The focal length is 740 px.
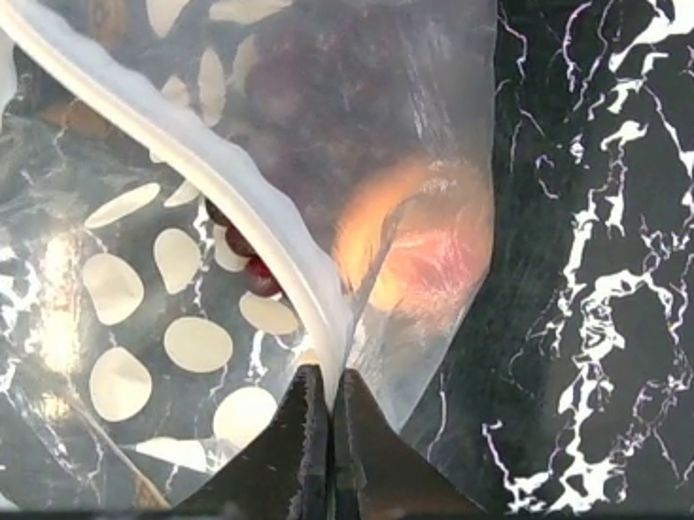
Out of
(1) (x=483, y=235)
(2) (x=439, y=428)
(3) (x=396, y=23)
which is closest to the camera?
(3) (x=396, y=23)

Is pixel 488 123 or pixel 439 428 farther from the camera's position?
pixel 439 428

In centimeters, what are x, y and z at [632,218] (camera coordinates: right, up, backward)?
(14.4, 2.1, -37.6)

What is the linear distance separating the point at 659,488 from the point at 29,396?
0.353 m

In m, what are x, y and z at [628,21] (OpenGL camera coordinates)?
(0.132, 0.111, -0.351)

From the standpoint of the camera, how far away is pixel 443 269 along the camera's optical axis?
0.371 metres

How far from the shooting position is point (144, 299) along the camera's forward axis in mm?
374

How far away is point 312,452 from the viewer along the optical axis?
10.0 centimetres

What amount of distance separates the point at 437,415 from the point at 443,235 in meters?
0.103

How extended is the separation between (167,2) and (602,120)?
211 millimetres

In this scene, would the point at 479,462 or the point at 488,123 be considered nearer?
the point at 488,123

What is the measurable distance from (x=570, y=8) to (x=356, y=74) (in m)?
0.104

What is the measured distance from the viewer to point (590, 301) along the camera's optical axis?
387 millimetres

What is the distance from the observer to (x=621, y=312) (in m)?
0.389

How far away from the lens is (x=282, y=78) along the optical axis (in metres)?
0.341

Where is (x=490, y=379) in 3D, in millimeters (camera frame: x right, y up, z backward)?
(77, -64, -397)

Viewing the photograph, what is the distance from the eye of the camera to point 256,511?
79 millimetres

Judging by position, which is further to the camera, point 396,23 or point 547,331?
point 547,331

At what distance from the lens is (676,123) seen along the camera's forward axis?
36.4cm

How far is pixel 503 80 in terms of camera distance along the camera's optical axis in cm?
35.6

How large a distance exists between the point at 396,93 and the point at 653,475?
0.851 feet

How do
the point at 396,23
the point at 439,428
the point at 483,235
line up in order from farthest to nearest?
the point at 439,428 → the point at 483,235 → the point at 396,23
